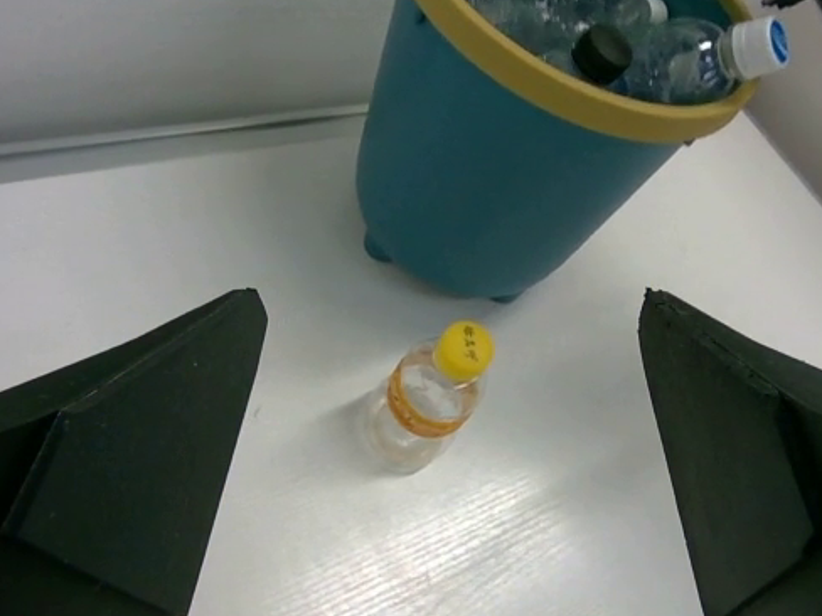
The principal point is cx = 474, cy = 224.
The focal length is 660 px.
1. Measured from the camera, what are the coordinates of the blue-capped bottle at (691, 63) along x right, y up, z forward? Please use inches.
[4.8, 3.6, 14.7]
